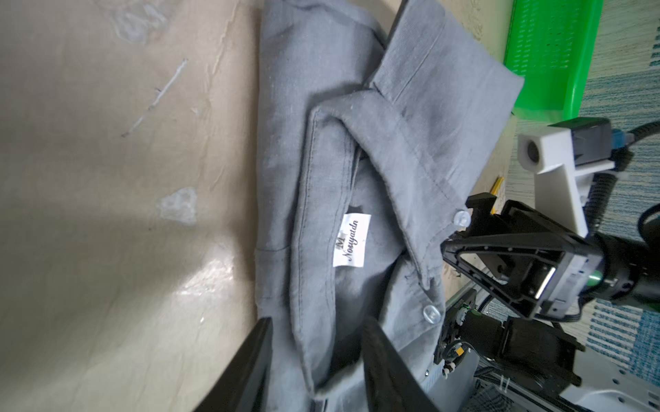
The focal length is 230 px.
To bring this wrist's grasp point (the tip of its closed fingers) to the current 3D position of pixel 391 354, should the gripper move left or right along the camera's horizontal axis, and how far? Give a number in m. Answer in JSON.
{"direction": "right", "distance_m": 0.024}

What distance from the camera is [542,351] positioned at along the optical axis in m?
0.326

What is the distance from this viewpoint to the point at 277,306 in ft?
0.429

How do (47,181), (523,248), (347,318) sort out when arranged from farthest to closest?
(523,248) > (347,318) > (47,181)

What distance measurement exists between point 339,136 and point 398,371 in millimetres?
100

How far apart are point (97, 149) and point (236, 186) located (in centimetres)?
5.5

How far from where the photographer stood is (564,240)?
17.5 centimetres

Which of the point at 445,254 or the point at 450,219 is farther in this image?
the point at 445,254

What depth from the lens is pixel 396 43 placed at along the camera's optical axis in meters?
0.129

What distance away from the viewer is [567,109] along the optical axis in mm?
357

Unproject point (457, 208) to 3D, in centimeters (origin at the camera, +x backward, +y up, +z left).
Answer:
(-15.9, -0.6, -9.7)

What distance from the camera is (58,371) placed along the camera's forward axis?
88 mm

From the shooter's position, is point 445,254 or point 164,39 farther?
point 445,254

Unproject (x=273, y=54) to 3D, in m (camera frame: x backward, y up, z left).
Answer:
(-0.114, 0.067, 0.021)

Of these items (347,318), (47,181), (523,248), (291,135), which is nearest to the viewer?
(47,181)

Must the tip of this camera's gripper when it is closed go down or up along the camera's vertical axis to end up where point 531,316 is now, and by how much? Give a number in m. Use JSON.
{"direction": "down", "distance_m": 0.038}

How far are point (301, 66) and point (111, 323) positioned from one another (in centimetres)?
13.9

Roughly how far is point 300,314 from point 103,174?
0.350 ft

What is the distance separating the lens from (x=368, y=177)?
15.1cm

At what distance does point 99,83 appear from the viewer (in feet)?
0.277

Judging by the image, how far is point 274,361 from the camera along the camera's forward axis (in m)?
0.137

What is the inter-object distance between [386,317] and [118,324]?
15.7cm

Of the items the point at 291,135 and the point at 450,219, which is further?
the point at 450,219

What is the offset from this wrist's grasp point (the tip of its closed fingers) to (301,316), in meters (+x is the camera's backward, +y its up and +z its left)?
(-0.034, -0.010, 0.008)

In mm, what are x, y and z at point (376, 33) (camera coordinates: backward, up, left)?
(-141, 95, -37)

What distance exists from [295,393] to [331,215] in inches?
4.24

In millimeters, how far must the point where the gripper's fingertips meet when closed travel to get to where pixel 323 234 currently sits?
49
